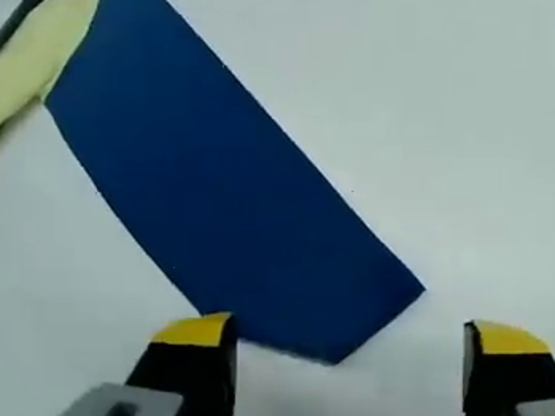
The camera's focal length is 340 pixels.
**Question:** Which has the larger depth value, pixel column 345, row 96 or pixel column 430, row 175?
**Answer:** Pixel column 345, row 96, by depth.

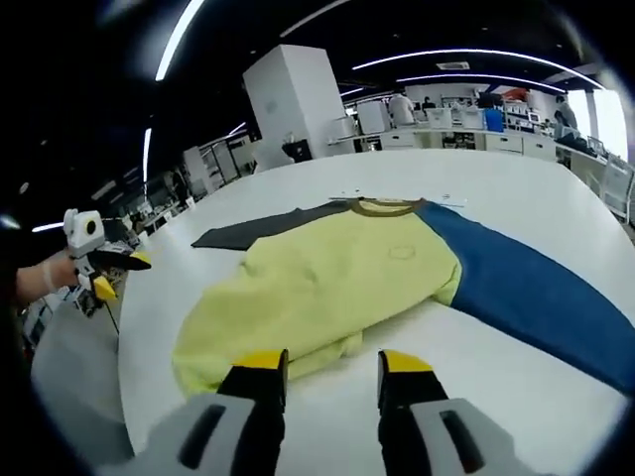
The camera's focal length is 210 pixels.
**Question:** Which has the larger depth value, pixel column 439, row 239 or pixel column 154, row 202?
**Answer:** Pixel column 154, row 202, by depth.

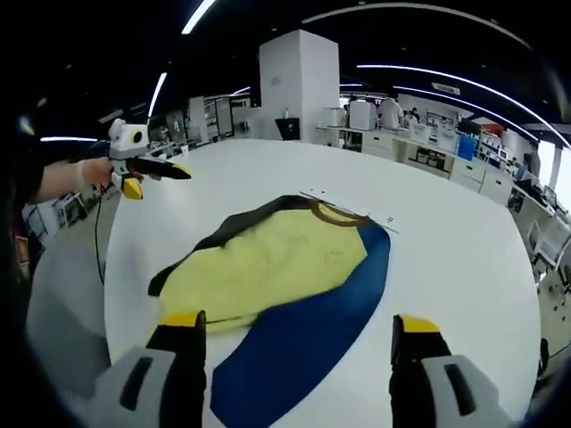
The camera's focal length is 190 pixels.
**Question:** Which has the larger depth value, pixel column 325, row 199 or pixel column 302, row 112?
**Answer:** Pixel column 302, row 112, by depth.

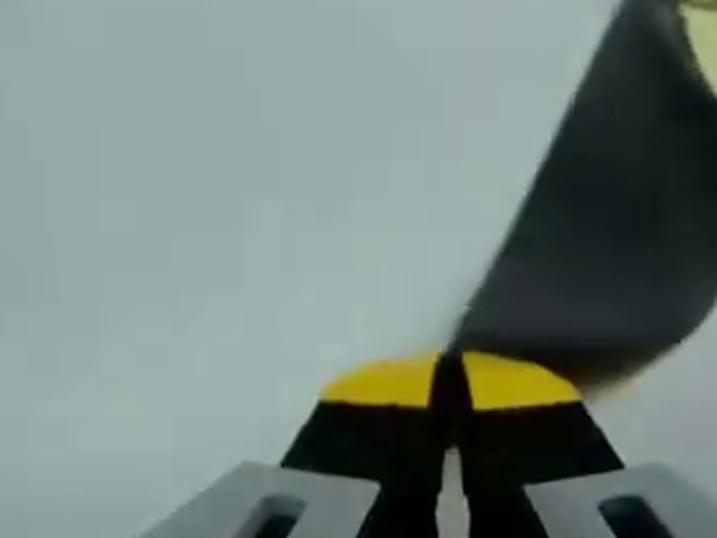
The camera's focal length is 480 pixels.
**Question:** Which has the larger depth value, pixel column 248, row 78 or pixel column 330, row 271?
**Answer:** Pixel column 248, row 78, by depth.

